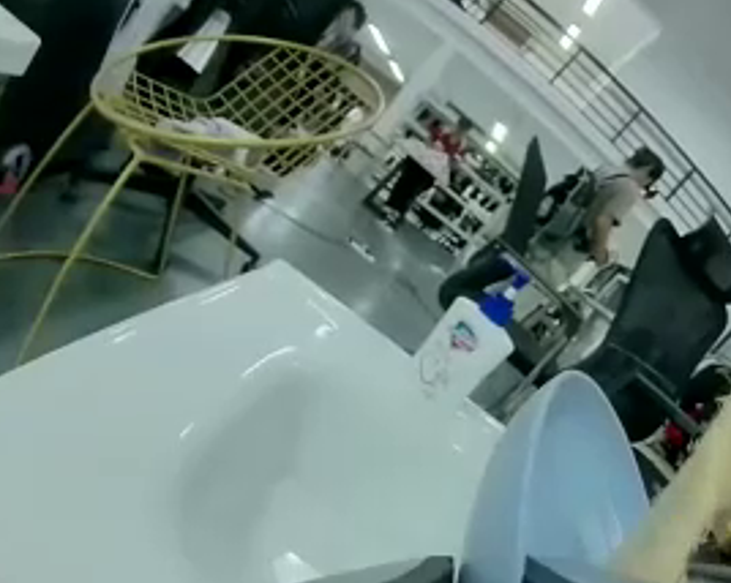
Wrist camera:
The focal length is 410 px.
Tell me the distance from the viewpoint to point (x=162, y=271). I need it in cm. Approximately 111.9 cm.
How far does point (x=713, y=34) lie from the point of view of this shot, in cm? Approximately 365.3 cm.
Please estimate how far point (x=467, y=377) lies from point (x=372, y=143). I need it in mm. Approximately 5161 mm.
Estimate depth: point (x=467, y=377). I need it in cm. Approximately 36.4 cm.
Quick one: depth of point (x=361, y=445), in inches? Approximately 13.7 in.
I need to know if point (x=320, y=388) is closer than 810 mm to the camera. Yes.
